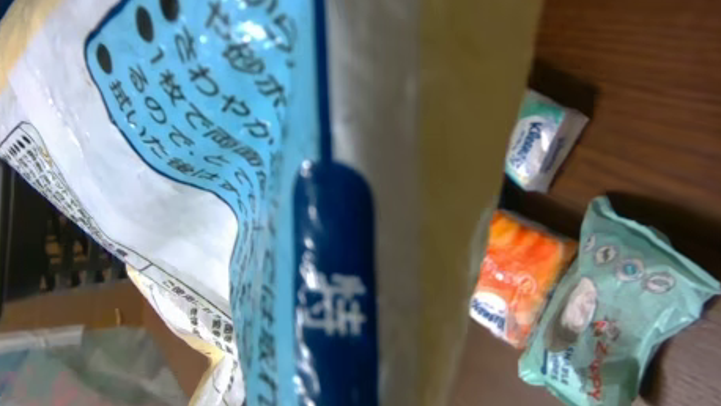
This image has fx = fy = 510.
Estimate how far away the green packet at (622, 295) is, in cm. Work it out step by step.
Actual size ≈ 10.1 cm
Endpoints: (556, 394), (663, 237)
Size in the image = sqrt((663 - 556)^2 + (394 - 237)^2) = 190 px
Distance = focal length * actual size / size in the image = 510 * 10.1 / 190 = 27.1 cm
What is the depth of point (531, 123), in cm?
30.0
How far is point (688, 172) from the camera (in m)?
0.26
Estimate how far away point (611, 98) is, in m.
0.30
